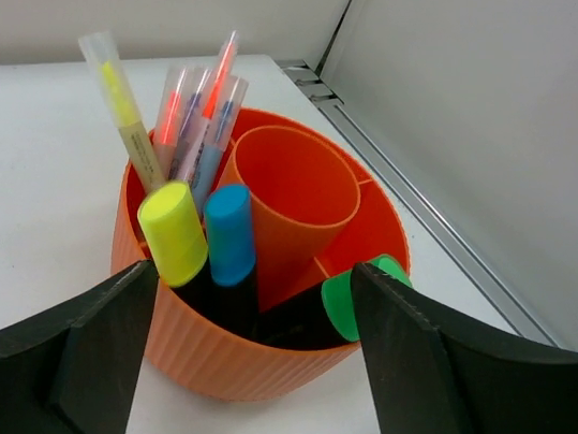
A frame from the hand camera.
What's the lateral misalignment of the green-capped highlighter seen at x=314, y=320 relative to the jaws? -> Something like 0.026 m right.
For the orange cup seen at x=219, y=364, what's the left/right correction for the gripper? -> Estimate: 0.012 m left.
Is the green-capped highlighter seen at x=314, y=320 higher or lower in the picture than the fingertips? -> The green-capped highlighter seen at x=314, y=320 is lower in the picture.
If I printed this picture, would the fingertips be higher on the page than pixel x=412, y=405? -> Yes.
